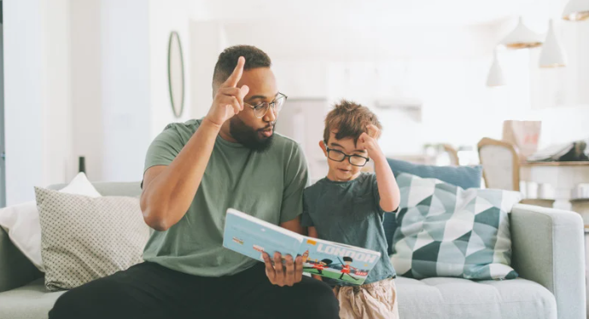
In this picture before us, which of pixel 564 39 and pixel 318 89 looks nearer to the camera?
pixel 564 39

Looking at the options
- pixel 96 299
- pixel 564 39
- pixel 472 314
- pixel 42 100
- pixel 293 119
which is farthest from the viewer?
pixel 293 119

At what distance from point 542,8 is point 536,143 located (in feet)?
9.80

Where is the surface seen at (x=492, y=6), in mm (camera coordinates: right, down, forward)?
(2810, -2170, 7098)

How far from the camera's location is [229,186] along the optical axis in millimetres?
1485

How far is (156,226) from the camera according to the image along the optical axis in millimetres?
1267

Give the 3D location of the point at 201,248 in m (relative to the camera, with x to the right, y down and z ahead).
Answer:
(-0.26, 0.25, 1.43)

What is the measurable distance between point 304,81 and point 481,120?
10.4 feet

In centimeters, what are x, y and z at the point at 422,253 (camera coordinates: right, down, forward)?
(51, 38, 200)

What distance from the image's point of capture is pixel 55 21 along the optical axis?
11.5ft

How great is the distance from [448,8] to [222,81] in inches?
253

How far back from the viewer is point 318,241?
1144 mm

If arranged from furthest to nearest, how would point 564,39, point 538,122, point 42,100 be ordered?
point 564,39 > point 538,122 > point 42,100

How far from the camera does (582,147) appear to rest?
3432 mm

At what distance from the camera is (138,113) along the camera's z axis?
3.90 m

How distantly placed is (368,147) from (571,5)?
11.0 ft

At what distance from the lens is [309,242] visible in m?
1.15

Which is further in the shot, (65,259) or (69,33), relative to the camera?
(69,33)

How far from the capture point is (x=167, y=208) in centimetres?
124

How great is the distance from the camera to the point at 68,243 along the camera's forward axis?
1809 mm

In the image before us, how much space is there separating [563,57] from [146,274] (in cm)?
448

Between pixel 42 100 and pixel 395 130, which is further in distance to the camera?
pixel 395 130

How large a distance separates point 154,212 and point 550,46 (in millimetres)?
4456
